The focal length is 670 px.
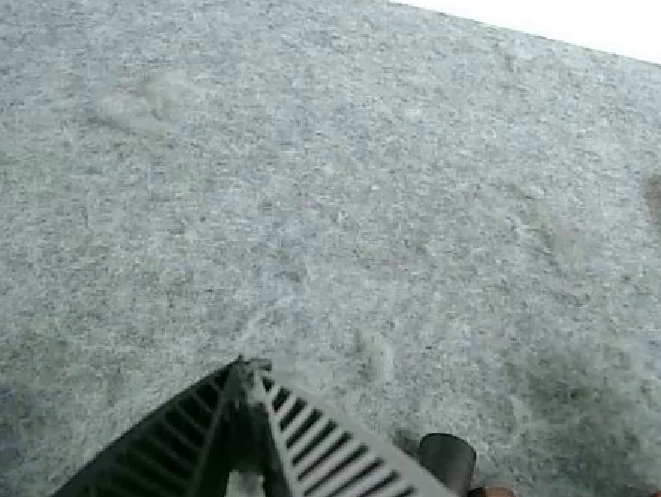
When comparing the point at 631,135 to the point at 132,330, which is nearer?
the point at 132,330

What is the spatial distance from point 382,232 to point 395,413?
0.084 m

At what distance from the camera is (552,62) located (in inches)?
16.34

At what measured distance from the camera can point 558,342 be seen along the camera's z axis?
0.858 ft

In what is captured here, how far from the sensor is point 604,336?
27.0 centimetres

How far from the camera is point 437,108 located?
1.158 feet

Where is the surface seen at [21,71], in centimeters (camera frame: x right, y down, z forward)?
(-13.5, -7.8, 29.2)

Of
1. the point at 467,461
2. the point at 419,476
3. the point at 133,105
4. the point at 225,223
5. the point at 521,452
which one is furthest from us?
the point at 133,105

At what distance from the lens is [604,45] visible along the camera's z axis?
442 millimetres

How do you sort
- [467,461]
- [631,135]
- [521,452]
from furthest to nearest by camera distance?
[631,135]
[521,452]
[467,461]

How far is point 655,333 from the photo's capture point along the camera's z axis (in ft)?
0.913

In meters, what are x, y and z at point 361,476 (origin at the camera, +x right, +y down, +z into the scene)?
(0.004, 0.033, 0.095)

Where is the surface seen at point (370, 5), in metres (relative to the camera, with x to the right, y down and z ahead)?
(0.023, -0.144, 0.411)

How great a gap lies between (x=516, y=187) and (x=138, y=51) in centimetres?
19.0

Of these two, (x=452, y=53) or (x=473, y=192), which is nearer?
(x=473, y=192)

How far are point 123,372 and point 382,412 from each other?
0.276 ft

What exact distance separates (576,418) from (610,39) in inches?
11.40

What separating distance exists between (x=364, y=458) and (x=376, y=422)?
0.121 metres

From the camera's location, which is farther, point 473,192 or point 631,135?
point 631,135

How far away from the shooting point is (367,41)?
38.2 cm

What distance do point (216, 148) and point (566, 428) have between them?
0.575ft

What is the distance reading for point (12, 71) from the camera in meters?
0.291

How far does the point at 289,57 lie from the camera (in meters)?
0.351
